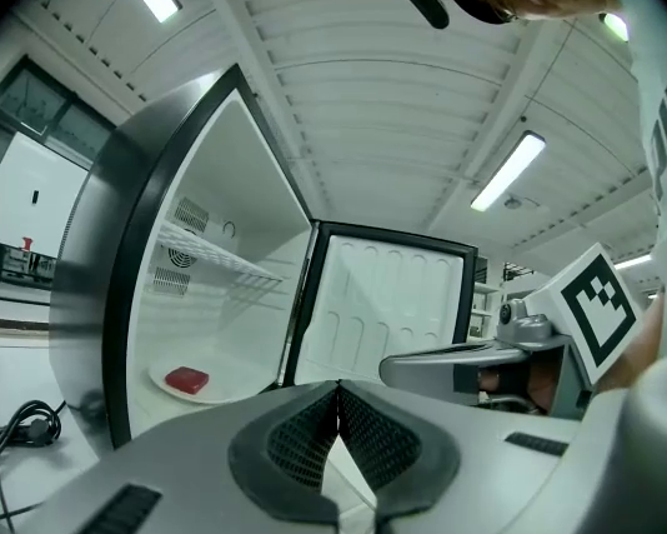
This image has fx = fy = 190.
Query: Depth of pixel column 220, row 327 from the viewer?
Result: Maybe 47.1 centimeters.
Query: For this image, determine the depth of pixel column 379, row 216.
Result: The camera is 360.9 centimeters from pixel column 379, row 216.
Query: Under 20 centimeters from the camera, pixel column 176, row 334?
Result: no
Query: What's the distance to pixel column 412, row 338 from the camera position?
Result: Around 39.9 centimeters.
